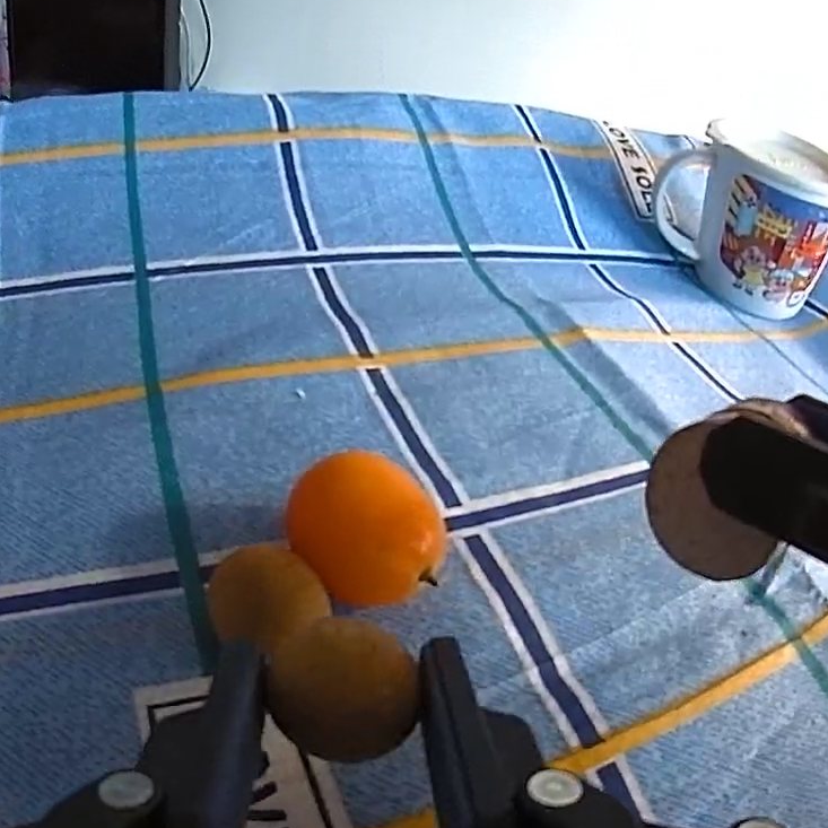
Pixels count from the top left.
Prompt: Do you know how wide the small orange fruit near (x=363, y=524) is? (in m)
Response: 0.04

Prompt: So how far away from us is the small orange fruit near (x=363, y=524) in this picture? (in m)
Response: 0.15

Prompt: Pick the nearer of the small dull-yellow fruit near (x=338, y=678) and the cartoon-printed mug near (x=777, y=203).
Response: small dull-yellow fruit

